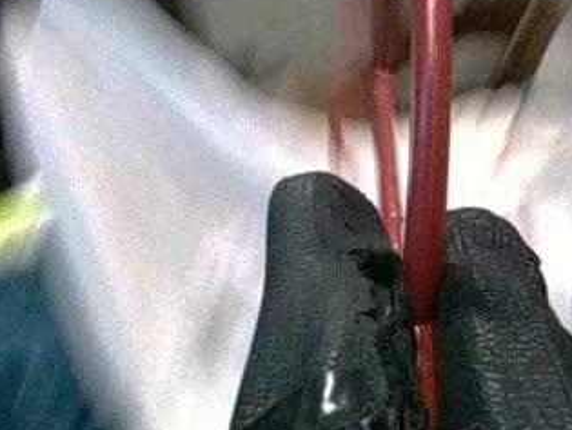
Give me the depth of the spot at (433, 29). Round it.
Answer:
8 cm.
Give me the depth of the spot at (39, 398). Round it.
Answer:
39 cm.
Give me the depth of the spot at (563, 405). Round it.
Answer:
6 cm.
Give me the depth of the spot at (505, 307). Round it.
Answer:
7 cm.
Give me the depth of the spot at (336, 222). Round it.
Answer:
8 cm.
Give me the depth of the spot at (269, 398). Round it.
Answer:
6 cm.
